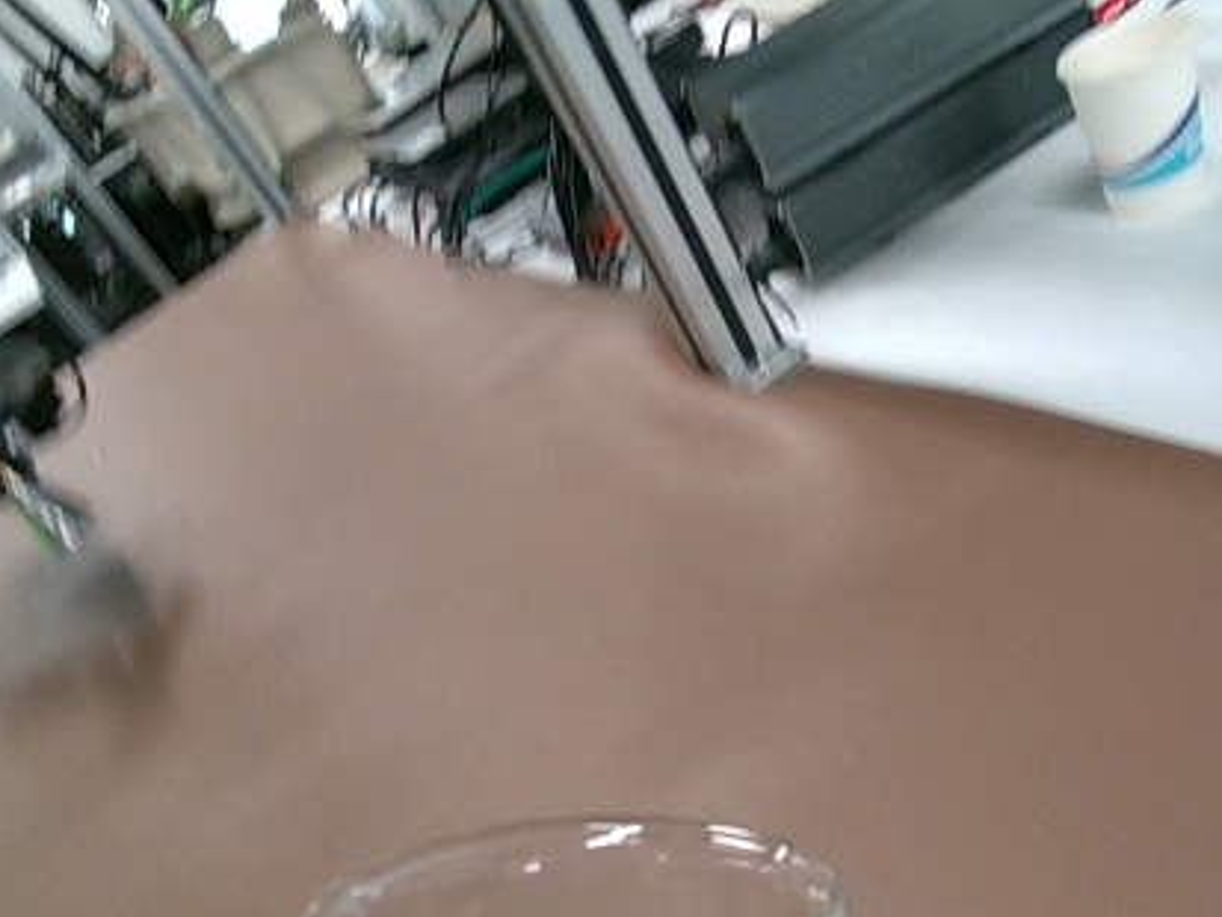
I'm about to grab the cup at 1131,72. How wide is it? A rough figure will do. I'd say 6 cm.
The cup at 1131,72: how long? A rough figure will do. 10 cm end to end.
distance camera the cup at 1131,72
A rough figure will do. Maybe 57 cm.
